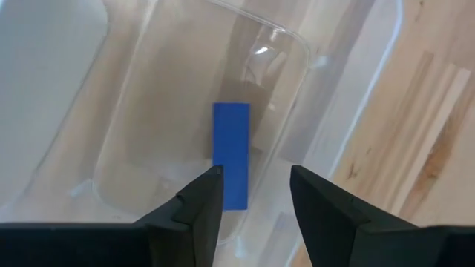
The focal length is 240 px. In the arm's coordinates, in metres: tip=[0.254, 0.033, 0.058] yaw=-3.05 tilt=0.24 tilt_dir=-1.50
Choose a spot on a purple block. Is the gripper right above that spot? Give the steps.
Purple block: pixel (231, 155)
Spot straight below the gripper: (252, 149)
Offset right in the image ≈ -0.016 m
Offset up in the image ≈ -0.001 m
Image right, in the arm's axes = (cos(yaw), sin(yaw)) = (cos(-3.05), sin(-3.05)) = (-0.996, -0.091)
Image up, in the arm's axes = (-sin(yaw), cos(yaw)) = (0.091, -0.996)
Move = offset right · image right + offset up · image up = -0.016 · (-0.996, -0.091) + (-0.001) · (0.091, -0.996) = (0.016, 0.002) m
Target = tip + move = (0.254, 0.033) + (0.016, 0.002) = (0.270, 0.035) m
Distance to move = √(0.016² + 0.002²) = 0.016 m
Lined up (within 0.02 m)? 0.016 < 0.02, so yes
